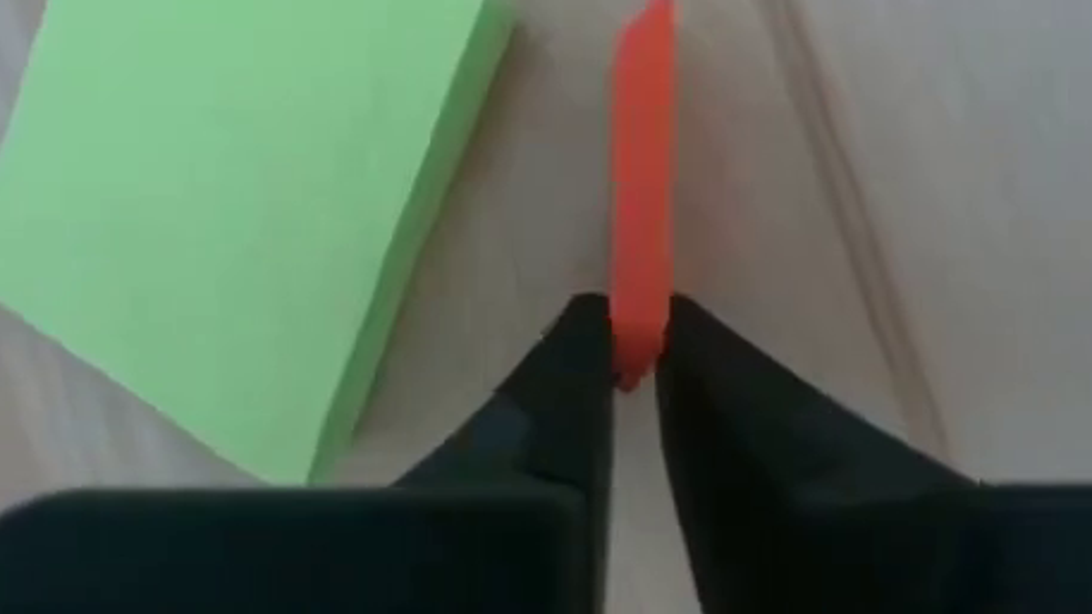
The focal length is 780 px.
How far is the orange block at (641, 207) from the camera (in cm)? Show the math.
True size ≈ 5.1 cm
Edge pixels: (639, 383), (645, 3)
Size in pixels = √((645 - 639)² + (383 - 3)²) = 380 px
Distance = focal length · true size / size in pixels = 780 · 5.1 / 380 = 10.5 cm
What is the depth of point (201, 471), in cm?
12.8
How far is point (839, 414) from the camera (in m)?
0.07
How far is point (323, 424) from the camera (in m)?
0.11
